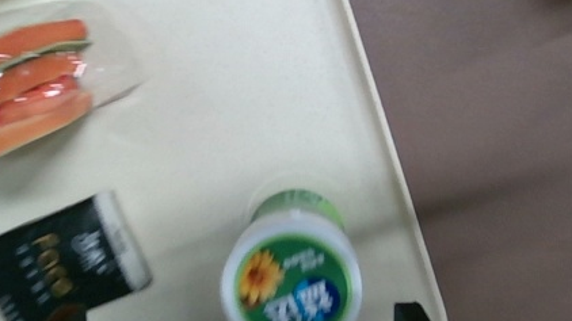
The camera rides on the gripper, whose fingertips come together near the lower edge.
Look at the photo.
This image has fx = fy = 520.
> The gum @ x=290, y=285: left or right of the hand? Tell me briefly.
From what I can see, right.
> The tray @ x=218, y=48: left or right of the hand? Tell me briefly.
From what I can see, left.
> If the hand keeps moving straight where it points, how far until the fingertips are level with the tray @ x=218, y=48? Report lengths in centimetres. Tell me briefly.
About 13.5 cm along the axis.
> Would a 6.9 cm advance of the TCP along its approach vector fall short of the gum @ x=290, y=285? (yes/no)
No
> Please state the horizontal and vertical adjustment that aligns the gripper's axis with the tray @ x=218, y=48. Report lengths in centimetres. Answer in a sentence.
The gripper should go 2.3 cm left and 8.0 cm up.
